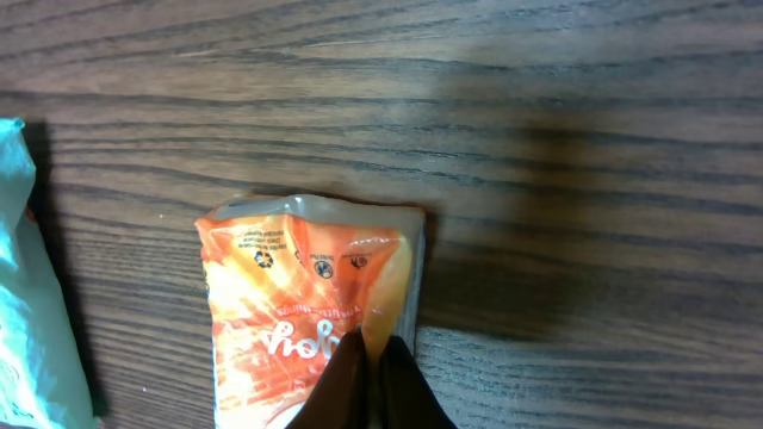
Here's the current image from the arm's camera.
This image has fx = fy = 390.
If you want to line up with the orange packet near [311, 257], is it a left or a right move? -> Left, that's it.
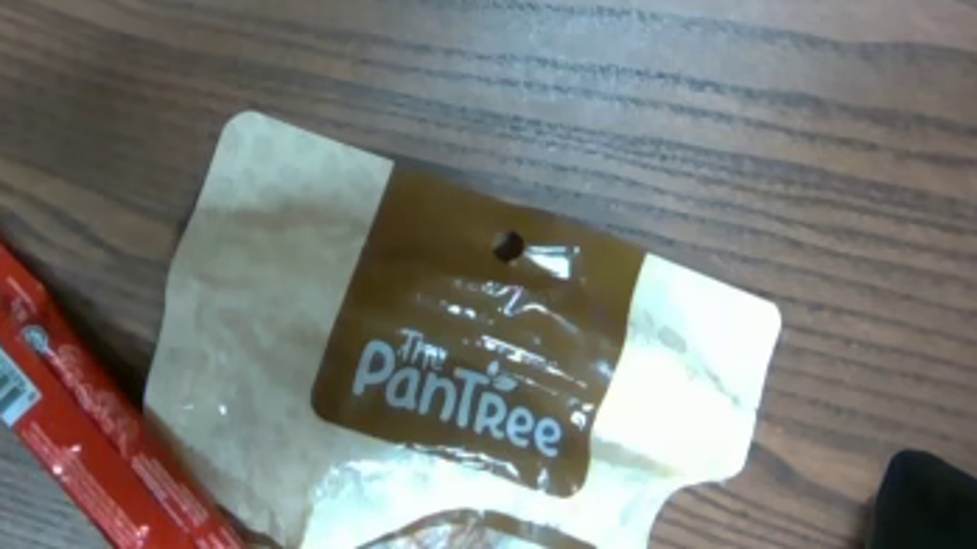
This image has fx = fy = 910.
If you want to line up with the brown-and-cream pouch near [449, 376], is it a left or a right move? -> Right, that's it.
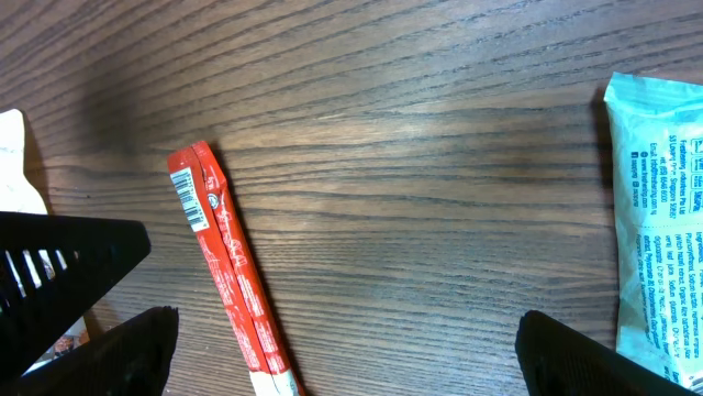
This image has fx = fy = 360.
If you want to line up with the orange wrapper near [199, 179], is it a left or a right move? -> Left, that's it.
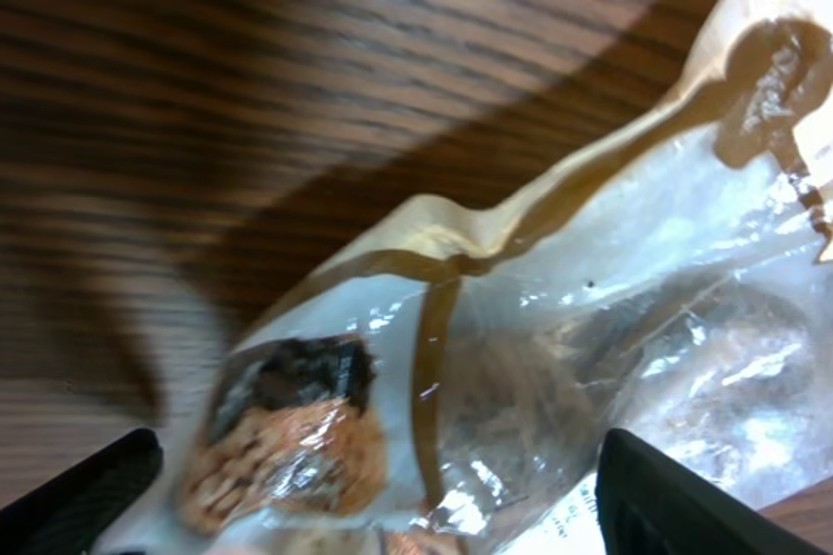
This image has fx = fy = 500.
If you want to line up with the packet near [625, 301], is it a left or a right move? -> Right, that's it.
